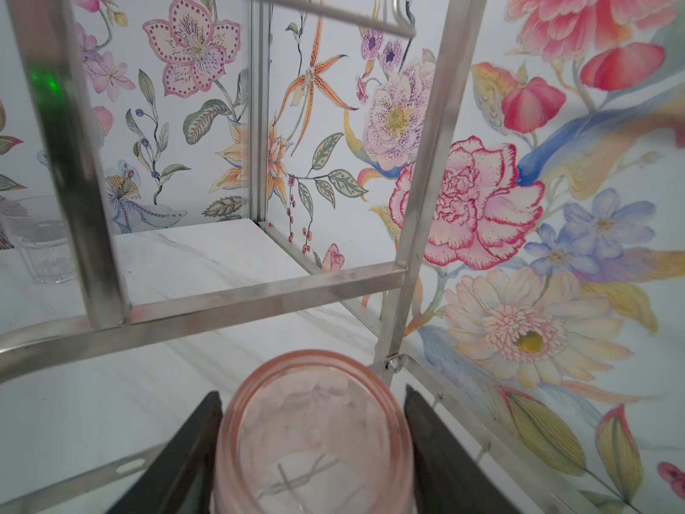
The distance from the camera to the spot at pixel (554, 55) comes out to 23.9 cm.
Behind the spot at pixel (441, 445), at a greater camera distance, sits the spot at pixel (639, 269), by 15.4 cm.
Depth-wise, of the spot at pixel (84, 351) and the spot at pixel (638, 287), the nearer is the spot at pixel (84, 351).
